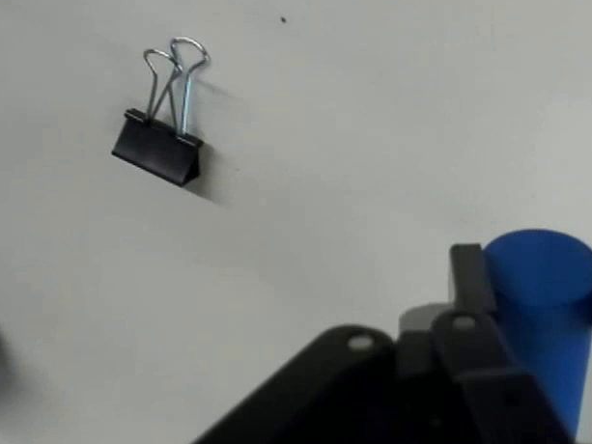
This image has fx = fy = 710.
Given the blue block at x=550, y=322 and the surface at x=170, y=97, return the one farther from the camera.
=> the surface at x=170, y=97
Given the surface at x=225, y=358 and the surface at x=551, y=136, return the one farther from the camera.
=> the surface at x=225, y=358
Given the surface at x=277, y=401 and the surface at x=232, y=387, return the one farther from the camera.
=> the surface at x=232, y=387
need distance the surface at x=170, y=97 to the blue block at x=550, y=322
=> ~20.1 centimetres
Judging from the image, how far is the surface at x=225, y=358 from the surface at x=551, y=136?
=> ~18.9 centimetres
